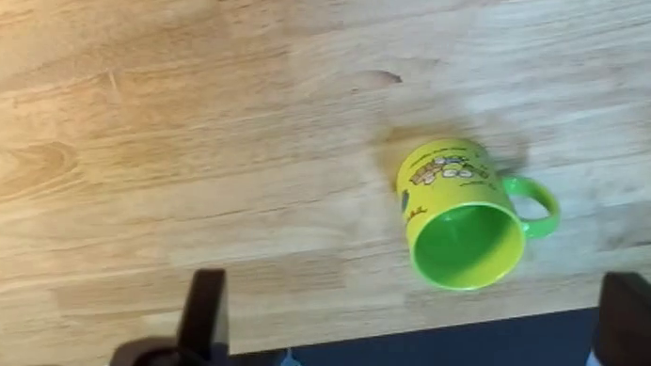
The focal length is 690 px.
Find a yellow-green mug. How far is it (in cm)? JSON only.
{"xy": [468, 230], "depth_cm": 58.6}
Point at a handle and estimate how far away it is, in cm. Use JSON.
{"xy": [523, 186], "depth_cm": 56.2}
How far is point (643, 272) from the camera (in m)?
0.66
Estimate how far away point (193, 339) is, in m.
0.13
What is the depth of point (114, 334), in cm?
70.5
